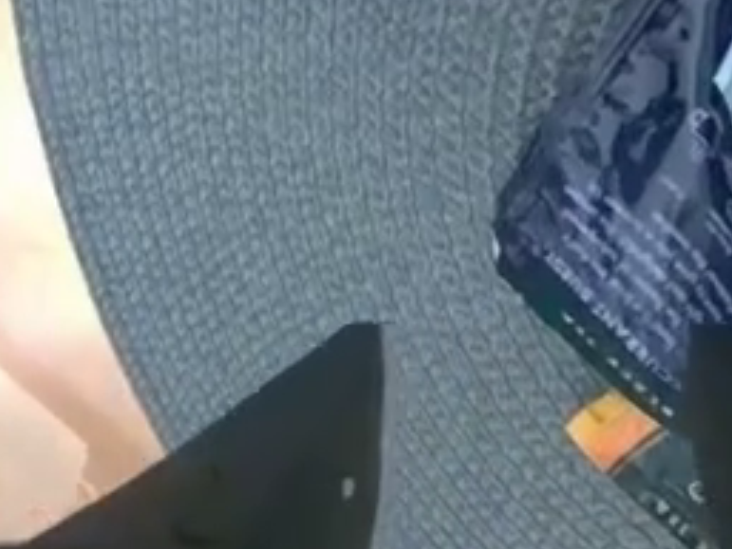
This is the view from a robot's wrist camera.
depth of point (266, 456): 0.07 m
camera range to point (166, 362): 0.23 m
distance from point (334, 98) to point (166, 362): 0.09 m
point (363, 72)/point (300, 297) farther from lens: point (300, 297)
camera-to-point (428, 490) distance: 0.20 m
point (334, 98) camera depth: 0.17 m
